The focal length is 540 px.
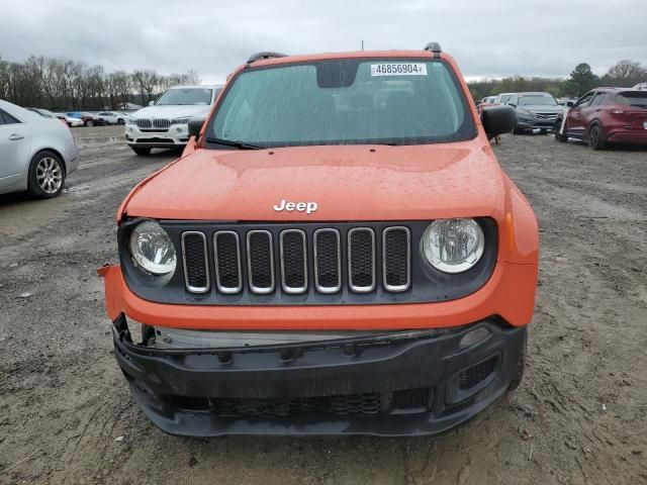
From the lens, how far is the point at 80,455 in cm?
259

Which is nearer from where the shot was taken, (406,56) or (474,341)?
(474,341)

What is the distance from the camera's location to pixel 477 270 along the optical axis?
6.94 ft

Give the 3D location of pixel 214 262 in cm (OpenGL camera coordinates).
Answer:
(-43, -8, -215)

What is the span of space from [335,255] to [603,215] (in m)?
6.07

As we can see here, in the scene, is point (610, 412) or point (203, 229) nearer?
point (203, 229)

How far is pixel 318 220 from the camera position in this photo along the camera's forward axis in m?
2.06

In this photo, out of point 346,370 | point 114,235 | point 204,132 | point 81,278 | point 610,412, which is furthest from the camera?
point 114,235

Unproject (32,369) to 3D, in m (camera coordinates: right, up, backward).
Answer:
(-1.82, -0.80, -3.39)

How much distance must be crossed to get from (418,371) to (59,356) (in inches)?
102

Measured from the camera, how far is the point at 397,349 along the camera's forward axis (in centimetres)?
201

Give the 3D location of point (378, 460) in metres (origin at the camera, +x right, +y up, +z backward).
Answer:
(0.25, -1.01, -2.50)

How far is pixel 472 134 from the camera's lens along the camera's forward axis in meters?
3.10

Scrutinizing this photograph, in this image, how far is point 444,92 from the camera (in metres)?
3.41

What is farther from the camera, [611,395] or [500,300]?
[611,395]

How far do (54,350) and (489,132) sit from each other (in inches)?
127

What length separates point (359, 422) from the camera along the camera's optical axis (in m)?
2.18

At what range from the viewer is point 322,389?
2041 millimetres

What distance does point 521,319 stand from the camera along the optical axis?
7.18ft

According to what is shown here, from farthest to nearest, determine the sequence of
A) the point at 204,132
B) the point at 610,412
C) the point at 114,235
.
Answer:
the point at 114,235 → the point at 204,132 → the point at 610,412

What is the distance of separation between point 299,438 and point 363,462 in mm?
336

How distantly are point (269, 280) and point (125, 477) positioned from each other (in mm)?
1175

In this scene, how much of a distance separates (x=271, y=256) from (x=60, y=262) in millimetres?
4129
